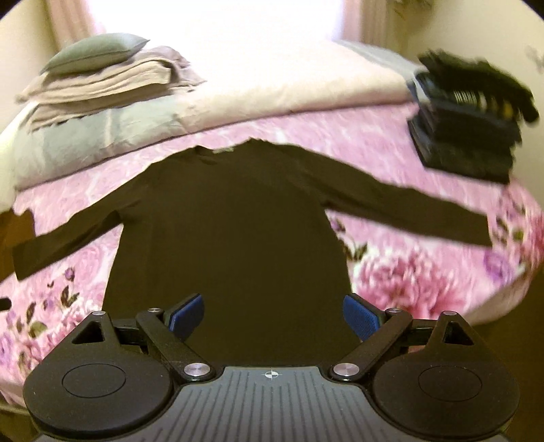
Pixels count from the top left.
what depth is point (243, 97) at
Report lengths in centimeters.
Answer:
73.3 cm
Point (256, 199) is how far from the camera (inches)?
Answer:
22.8 in
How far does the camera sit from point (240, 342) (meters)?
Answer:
0.393 m
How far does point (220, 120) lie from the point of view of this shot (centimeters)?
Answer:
75.8 cm
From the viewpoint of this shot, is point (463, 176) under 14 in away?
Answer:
No
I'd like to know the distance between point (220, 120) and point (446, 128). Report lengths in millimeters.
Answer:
670 mm
